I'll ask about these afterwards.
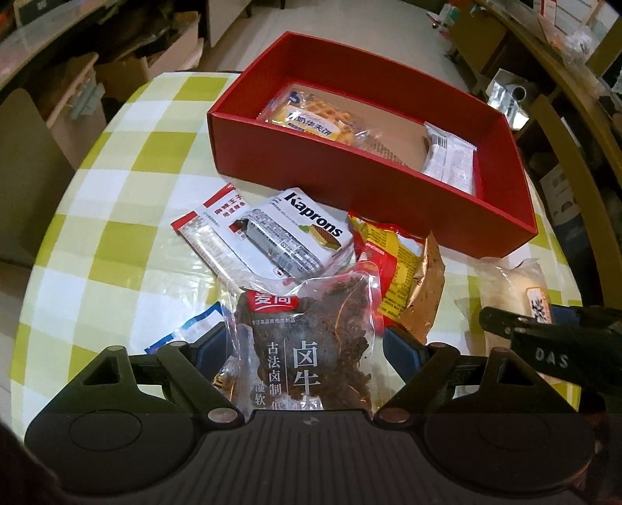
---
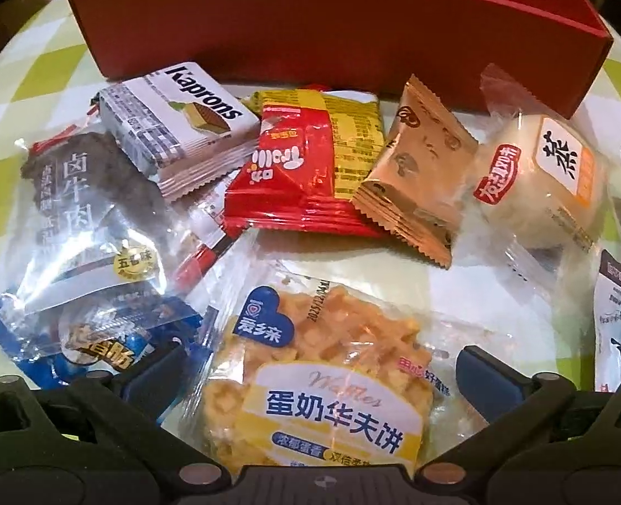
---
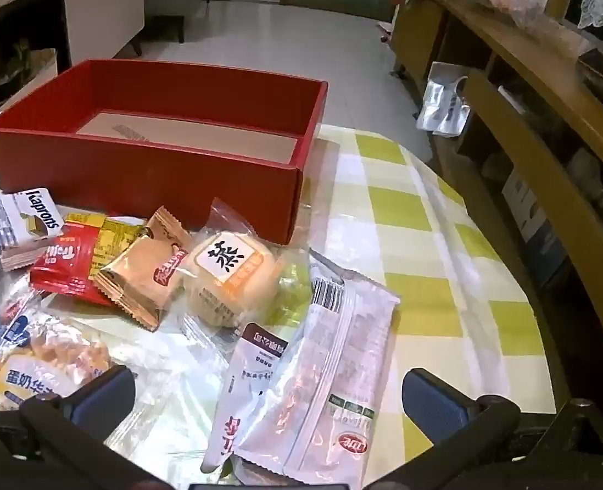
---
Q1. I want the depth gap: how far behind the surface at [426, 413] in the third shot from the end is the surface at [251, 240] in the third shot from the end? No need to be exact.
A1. Looks like 15 cm.

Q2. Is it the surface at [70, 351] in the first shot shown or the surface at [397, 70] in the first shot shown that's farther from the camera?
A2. It would be the surface at [397, 70] in the first shot shown.

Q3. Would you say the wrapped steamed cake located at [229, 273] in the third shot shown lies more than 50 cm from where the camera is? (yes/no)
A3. No.

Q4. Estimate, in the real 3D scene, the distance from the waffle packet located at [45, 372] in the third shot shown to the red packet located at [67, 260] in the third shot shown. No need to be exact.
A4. Looks like 8 cm.

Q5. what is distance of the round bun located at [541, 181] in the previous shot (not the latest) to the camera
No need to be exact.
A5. The depth is 13 cm.

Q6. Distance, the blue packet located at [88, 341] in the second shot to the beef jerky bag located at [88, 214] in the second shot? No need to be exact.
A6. Best guess: 5 cm.

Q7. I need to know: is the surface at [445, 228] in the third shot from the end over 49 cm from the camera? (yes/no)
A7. No.

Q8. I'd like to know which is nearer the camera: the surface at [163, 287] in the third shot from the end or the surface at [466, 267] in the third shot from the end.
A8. The surface at [163, 287] in the third shot from the end, it seems.

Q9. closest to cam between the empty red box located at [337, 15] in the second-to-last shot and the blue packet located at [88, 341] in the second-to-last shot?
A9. Looks like the blue packet.

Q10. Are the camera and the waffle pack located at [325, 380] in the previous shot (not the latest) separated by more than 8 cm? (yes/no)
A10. Yes.

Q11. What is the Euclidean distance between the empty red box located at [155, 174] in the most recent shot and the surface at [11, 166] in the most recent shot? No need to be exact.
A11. It's about 15 cm.

